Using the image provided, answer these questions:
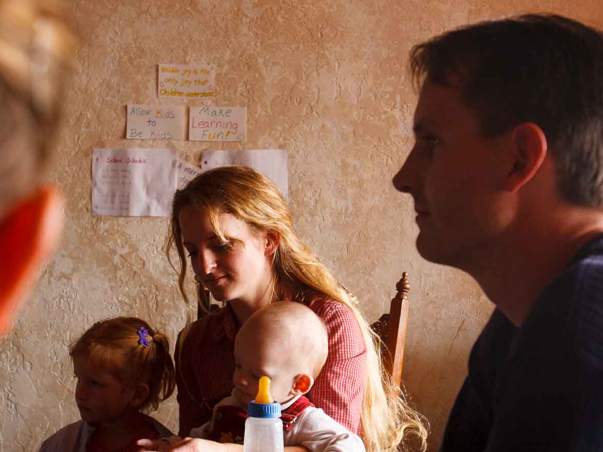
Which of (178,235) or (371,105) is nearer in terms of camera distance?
(178,235)

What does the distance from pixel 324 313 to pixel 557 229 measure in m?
1.01

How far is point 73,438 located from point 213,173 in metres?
0.75

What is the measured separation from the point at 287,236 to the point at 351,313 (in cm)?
28

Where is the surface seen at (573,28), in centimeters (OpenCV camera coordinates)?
(33, -24, 107)

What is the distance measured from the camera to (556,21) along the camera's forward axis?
1.08 metres

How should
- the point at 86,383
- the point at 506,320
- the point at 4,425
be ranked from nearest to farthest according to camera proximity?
the point at 506,320
the point at 86,383
the point at 4,425

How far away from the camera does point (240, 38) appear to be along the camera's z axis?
121 inches

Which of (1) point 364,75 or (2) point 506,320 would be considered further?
(1) point 364,75

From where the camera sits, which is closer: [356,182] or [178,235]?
[178,235]

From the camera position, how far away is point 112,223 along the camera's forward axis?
3028 mm

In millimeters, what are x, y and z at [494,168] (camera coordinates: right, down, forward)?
(234, -70, 1057)

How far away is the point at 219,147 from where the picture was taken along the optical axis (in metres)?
3.06

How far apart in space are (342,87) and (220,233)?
1.27 m

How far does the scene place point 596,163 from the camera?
3.42ft

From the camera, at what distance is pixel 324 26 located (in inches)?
123

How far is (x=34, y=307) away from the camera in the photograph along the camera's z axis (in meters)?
2.97

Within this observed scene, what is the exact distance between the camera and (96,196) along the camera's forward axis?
3.03 meters

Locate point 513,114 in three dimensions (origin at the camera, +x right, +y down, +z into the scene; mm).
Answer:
(257, -135, 1060)

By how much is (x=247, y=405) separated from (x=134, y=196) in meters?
1.48

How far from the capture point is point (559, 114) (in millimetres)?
1053

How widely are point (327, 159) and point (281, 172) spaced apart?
0.17 metres

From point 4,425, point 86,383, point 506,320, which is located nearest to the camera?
point 506,320
